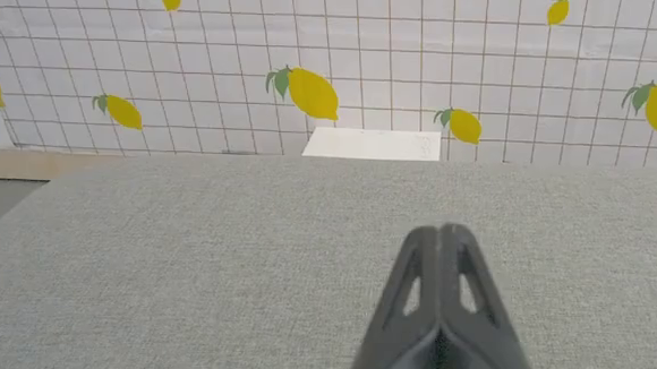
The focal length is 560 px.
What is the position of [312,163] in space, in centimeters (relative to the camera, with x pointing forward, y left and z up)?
(44.6, 1.2, 1.7)

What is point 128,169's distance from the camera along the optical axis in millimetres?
479

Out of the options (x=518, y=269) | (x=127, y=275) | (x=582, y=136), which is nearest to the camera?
(x=518, y=269)

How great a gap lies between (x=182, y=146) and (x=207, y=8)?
0.271 metres

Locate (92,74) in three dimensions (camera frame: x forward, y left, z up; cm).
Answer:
(102.0, 39.7, 18.9)

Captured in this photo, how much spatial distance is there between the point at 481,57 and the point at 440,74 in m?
0.073

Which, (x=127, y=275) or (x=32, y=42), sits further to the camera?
(x=32, y=42)

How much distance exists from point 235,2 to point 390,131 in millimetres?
320

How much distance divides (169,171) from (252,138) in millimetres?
570

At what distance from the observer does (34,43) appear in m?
1.010

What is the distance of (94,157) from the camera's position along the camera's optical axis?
110.1 centimetres

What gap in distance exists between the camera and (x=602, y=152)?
88.5cm

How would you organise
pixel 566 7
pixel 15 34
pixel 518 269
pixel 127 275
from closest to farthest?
pixel 518 269 → pixel 127 275 → pixel 566 7 → pixel 15 34

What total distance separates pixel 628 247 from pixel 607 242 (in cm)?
1.2

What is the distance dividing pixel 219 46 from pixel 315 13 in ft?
0.569

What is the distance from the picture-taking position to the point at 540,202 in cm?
36.3

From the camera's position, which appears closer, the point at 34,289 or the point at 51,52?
the point at 34,289

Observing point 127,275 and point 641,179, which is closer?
point 127,275

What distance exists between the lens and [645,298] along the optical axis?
0.269 metres

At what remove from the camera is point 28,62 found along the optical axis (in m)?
1.032

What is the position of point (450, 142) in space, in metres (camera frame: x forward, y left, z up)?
(0.952, -0.213, 0.077)

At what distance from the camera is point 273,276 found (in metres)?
0.318

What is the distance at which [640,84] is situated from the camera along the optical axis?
2.716ft
